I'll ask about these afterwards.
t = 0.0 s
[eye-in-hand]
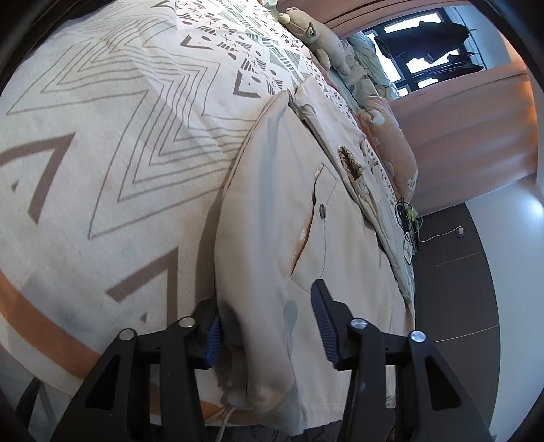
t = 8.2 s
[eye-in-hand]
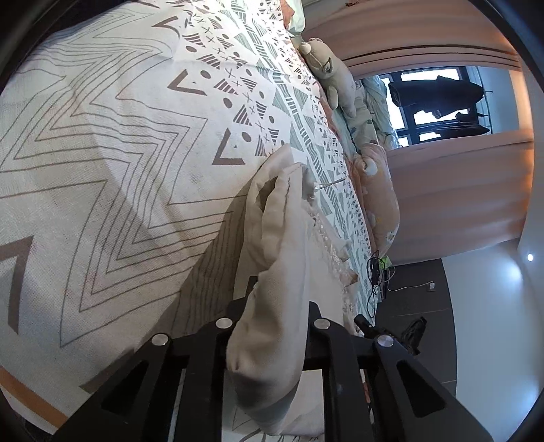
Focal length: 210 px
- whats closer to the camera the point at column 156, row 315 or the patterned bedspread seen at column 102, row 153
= patterned bedspread seen at column 102, row 153
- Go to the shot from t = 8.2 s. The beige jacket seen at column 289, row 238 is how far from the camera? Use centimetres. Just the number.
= 10.3
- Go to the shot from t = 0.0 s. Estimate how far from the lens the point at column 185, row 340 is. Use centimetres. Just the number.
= 6.2
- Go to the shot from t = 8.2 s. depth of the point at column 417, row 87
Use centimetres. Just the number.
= 108.3
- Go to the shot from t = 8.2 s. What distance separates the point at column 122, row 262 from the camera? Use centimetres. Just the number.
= 8.8
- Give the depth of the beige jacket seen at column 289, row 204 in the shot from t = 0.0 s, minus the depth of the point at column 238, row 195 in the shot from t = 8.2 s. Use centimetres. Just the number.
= -2.9
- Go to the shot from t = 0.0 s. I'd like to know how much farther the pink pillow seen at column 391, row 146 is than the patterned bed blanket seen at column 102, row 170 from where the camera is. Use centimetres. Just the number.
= 82.9
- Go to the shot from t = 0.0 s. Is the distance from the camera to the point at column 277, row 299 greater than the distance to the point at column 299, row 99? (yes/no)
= no
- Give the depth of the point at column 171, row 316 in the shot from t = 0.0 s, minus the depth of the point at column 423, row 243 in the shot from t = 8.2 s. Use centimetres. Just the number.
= -152.7
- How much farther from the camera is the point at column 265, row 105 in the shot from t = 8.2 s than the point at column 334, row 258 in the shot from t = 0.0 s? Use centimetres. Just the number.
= 9.4
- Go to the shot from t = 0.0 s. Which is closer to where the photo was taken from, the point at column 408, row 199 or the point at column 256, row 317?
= point at column 256, row 317
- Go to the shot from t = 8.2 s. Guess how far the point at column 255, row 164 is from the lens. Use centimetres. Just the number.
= 21.1
